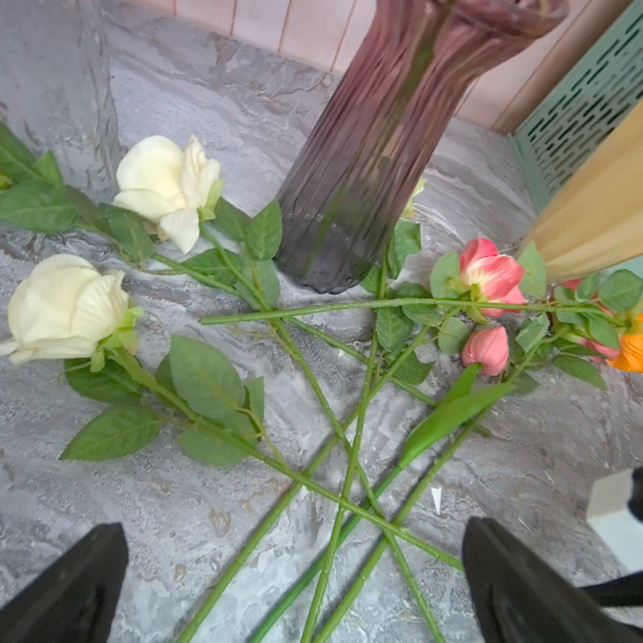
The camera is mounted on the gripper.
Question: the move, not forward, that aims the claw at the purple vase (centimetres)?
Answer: 6.2 cm to the right and 12.2 cm up

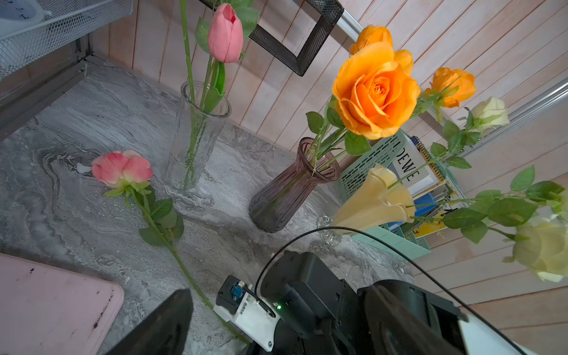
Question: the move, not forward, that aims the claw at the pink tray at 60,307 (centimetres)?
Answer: 25.2 cm to the left and 13.6 cm down

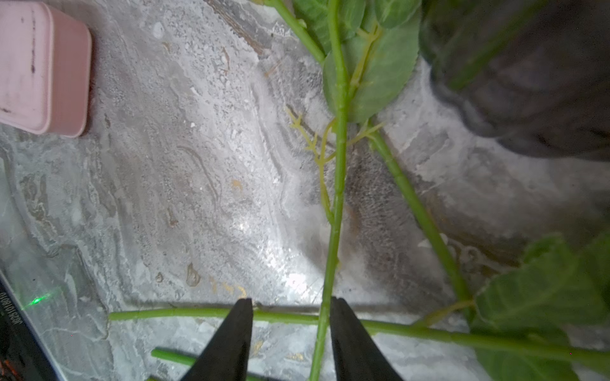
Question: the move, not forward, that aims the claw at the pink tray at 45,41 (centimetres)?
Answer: 17.8 cm to the left and 10.7 cm up

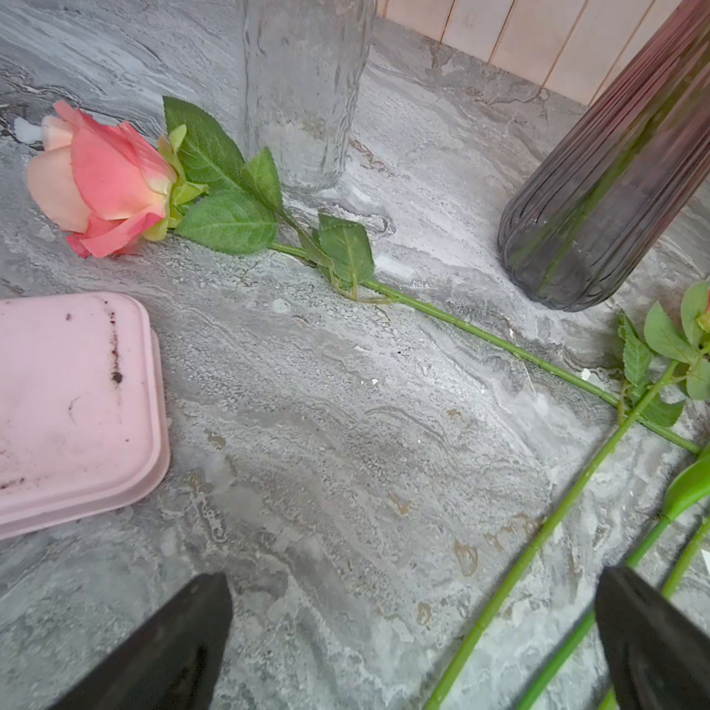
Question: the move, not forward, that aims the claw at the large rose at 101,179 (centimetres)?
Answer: 14.8 cm to the left and 6.7 cm up

